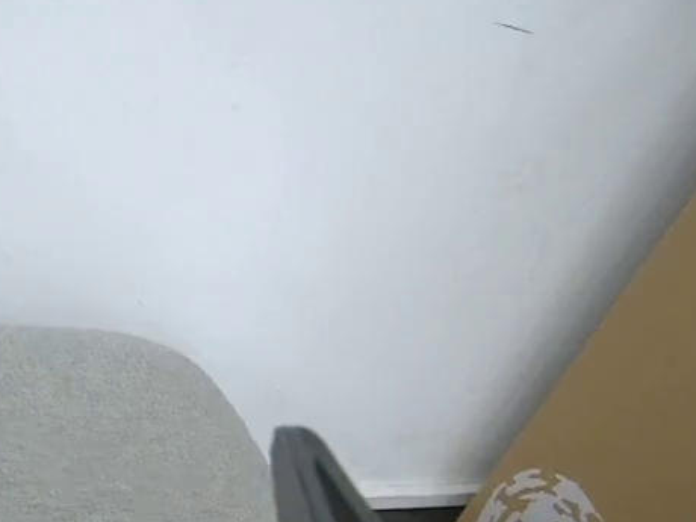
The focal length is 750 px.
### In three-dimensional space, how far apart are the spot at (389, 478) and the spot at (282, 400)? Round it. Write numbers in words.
twenty-three centimetres

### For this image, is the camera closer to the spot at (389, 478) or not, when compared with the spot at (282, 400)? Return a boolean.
false

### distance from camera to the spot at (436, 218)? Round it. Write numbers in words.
seventy-two centimetres

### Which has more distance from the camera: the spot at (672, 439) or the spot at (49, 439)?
the spot at (672, 439)

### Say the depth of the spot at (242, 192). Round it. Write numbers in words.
sixty-one centimetres

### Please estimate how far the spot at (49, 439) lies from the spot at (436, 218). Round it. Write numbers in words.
forty-four centimetres

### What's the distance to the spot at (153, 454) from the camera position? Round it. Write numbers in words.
thirty-nine centimetres

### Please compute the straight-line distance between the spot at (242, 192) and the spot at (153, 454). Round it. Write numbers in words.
twenty-seven centimetres

